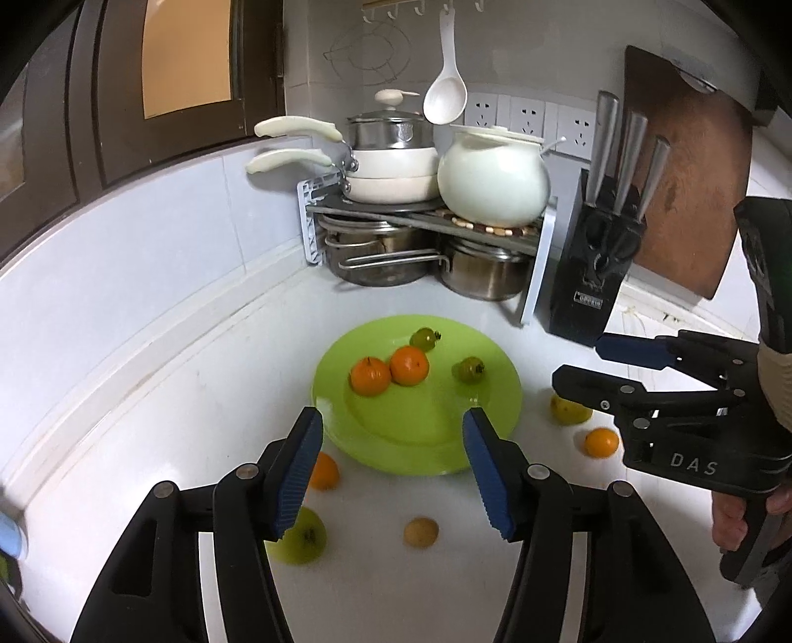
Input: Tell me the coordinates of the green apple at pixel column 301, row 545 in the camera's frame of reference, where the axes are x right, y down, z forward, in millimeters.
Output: -64, 146, 169
